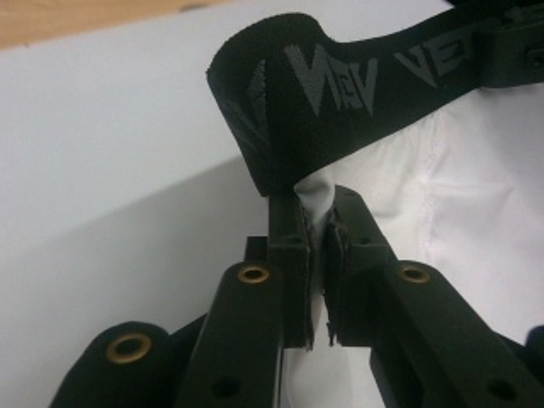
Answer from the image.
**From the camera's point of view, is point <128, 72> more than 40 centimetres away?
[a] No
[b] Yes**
a

